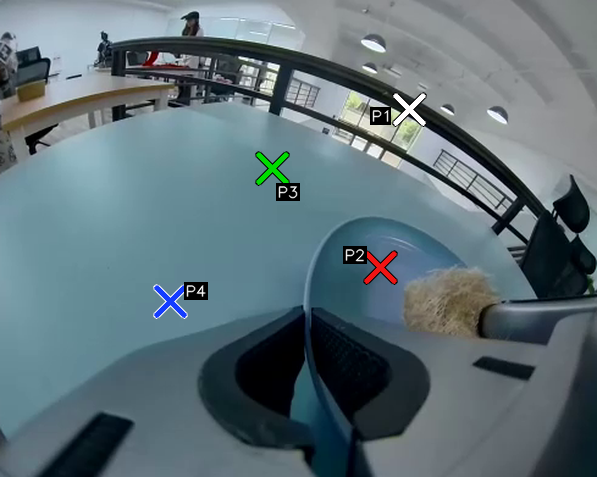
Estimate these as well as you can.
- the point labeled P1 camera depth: 55.3 cm
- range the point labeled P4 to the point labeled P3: 23.0 cm
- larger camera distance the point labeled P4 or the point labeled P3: the point labeled P3
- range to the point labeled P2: 17.4 cm
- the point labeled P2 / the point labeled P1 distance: 76.4 cm
